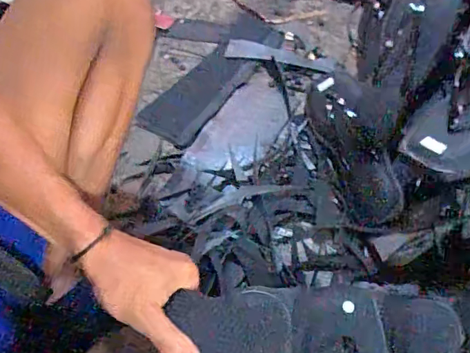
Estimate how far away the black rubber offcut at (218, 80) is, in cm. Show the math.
Edge pixels: (246, 15), (143, 129)
Physical size ≈ 25.3 cm
Size in pixels = sqrt((246 - 143)^2 + (129 - 15)^2) = 154 px
Focal length ≈ 460 px
Distance = focal length * physical size / size in pixels = 460 * 25.3 / 154 = 75.6 cm
